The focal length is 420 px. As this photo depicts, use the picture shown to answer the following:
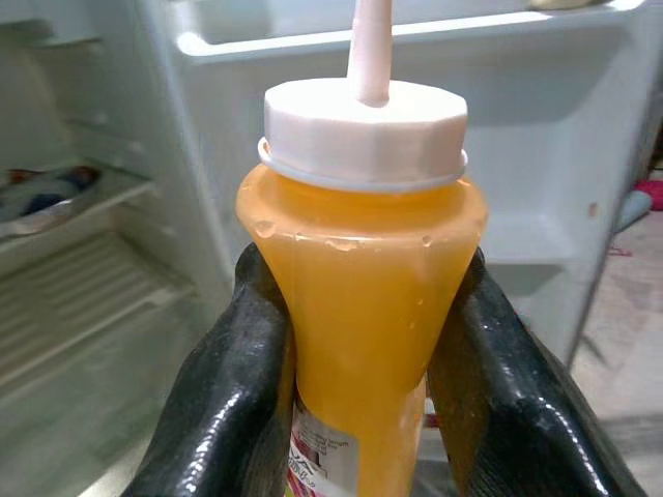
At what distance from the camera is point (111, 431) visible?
64.7cm

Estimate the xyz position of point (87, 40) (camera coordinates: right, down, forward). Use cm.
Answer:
(-27.6, -22.9, 47.5)

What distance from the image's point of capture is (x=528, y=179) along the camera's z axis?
39.2 cm

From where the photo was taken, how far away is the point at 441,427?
82 mm

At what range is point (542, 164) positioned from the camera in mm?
381

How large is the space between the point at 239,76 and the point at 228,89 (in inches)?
0.62

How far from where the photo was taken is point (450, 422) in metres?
0.076

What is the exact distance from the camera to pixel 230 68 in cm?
34.6

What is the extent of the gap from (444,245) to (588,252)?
14.09 inches

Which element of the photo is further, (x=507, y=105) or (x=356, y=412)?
(x=507, y=105)

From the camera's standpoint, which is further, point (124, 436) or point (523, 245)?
point (124, 436)

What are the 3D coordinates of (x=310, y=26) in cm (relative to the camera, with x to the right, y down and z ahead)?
(-1.5, -15.6, 30.2)

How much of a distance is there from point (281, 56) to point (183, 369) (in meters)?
0.310

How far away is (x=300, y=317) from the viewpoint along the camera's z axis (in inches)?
2.62

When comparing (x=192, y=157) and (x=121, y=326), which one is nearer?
(x=192, y=157)

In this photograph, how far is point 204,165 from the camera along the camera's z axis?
14.31 inches

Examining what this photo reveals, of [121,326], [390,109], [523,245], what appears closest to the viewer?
[390,109]

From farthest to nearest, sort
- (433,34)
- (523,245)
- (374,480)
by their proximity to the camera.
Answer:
1. (523,245)
2. (433,34)
3. (374,480)

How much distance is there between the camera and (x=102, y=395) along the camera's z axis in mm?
613

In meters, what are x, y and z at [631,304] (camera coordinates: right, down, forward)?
(0.813, 0.166, 1.135)

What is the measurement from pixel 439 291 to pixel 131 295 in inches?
25.54

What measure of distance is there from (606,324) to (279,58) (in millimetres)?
1125

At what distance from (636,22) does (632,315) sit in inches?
42.42
